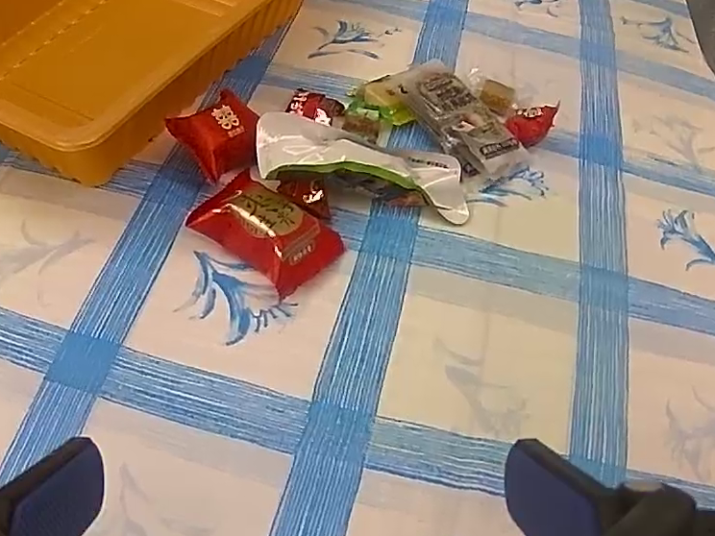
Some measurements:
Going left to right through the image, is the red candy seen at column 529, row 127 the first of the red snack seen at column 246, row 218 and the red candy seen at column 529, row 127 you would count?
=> no
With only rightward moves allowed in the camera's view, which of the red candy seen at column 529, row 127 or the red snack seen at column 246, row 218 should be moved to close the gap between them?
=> the red snack
